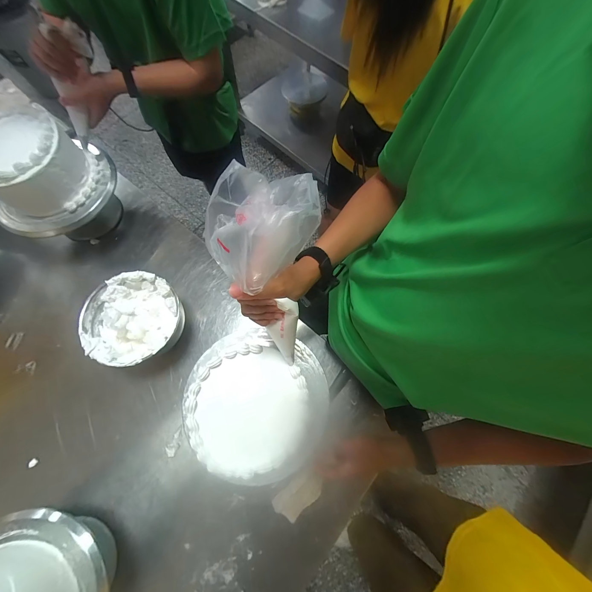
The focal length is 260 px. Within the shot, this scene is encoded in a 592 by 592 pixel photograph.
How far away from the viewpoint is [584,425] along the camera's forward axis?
0.227 meters

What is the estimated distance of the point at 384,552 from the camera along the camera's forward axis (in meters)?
0.793

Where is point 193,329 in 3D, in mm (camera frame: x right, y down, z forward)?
(-268, 89, 675)

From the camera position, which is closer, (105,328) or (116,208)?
(105,328)

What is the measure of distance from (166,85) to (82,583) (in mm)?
1014

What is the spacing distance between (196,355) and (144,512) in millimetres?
346

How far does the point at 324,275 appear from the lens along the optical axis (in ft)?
1.321

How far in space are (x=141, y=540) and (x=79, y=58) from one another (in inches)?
40.90

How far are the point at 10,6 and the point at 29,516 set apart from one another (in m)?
2.256

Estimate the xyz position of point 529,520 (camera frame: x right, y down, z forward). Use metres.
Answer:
(0.527, 0.505, 0.579)

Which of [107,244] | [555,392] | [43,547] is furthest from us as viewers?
[107,244]

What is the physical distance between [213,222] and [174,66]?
63.6cm

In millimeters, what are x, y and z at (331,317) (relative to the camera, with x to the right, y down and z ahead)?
(79, 48, 568)

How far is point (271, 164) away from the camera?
173.8cm

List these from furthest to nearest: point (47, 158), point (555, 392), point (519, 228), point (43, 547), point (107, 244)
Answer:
point (107, 244)
point (47, 158)
point (43, 547)
point (555, 392)
point (519, 228)

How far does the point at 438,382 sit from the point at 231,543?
56.0 centimetres

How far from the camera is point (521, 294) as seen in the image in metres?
0.217

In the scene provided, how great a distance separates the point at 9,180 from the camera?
19.61 inches

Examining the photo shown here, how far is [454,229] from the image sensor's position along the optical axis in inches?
10.18

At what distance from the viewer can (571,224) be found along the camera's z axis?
178 mm

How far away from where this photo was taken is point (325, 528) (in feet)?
1.786

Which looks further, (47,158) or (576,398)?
(47,158)

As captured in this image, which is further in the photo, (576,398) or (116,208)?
(116,208)
